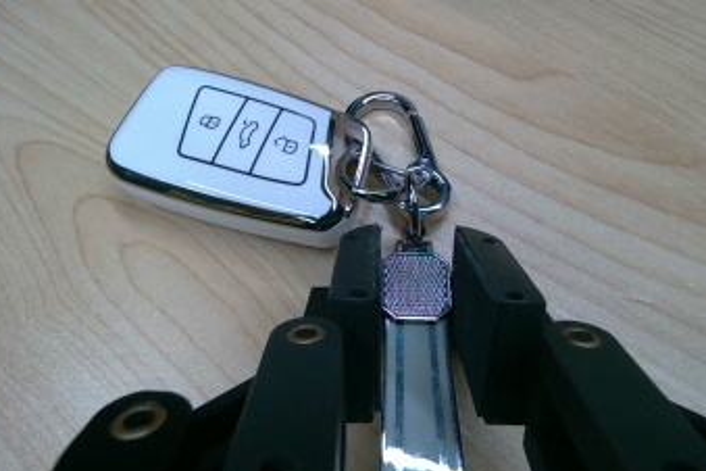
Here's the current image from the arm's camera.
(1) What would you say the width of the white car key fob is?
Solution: 3.8 cm
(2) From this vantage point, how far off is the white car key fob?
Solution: 10.9 cm
